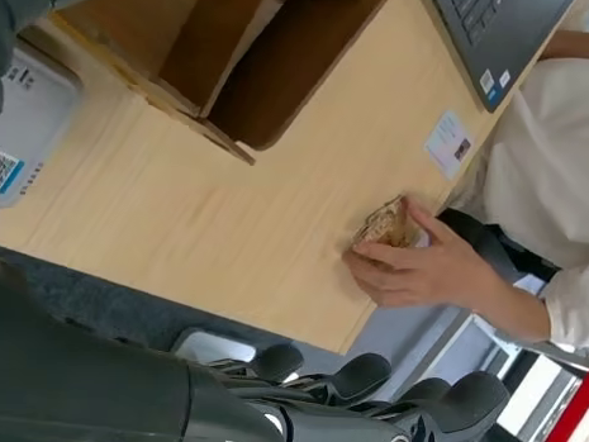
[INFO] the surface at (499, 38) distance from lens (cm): 55.5
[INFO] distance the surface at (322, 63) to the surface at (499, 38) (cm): 36.5
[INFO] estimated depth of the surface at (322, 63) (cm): 27.1
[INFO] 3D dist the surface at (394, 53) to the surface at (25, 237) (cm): 33.1
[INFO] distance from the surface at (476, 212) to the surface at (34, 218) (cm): 65.1
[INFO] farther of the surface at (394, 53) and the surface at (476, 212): surface at (476, 212)
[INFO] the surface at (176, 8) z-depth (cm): 30.2
